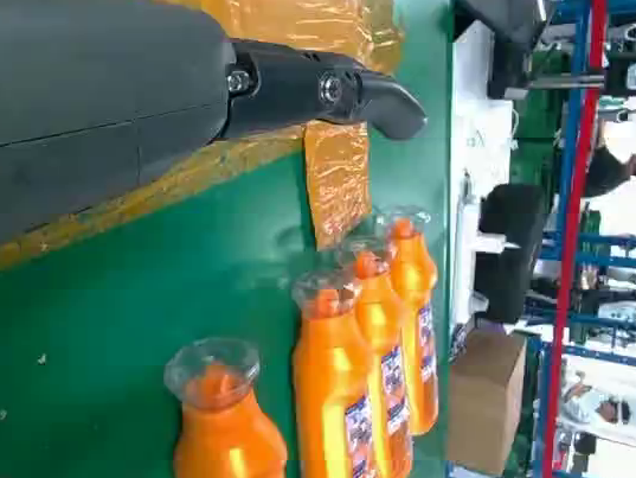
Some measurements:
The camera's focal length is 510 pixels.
(1) Depth of point (x=206, y=403) from the viewer? [cm]
Solution: 32.1 centimeters
(2) Depth estimate for point (x=212, y=337), please. [cm]
Solution: 38.4 centimeters
(3) Find out if point (x=241, y=441) is farther than 18 centimeters from the camera
Solution: yes
